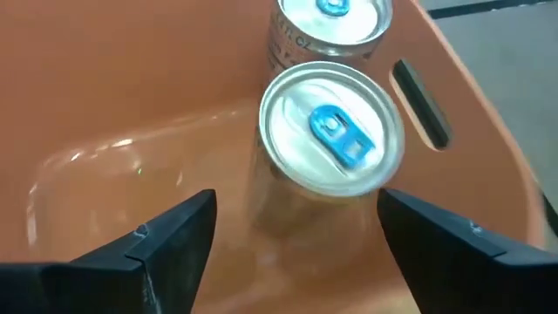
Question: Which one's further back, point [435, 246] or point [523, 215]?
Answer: point [523, 215]

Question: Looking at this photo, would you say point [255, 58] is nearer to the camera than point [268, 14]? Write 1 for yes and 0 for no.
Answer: 0

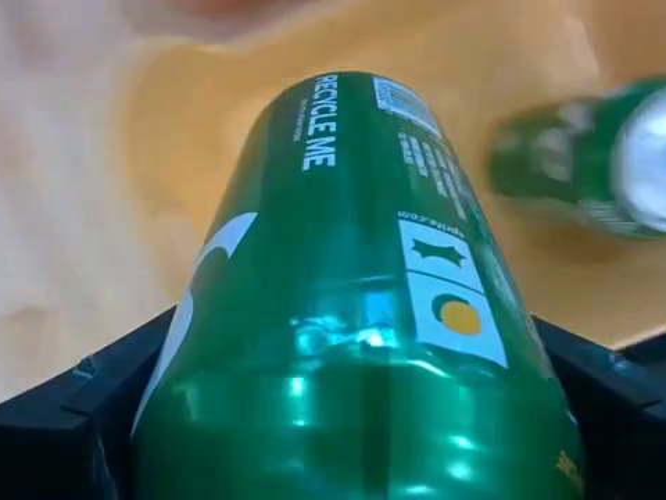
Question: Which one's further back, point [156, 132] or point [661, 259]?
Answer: point [156, 132]

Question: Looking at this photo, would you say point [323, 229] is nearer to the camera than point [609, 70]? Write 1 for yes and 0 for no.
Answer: 1

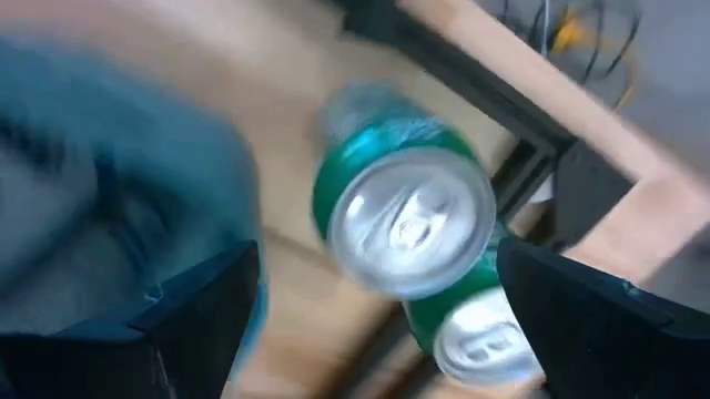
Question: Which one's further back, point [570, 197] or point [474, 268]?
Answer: point [570, 197]

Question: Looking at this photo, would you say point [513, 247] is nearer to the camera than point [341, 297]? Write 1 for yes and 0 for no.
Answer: 1

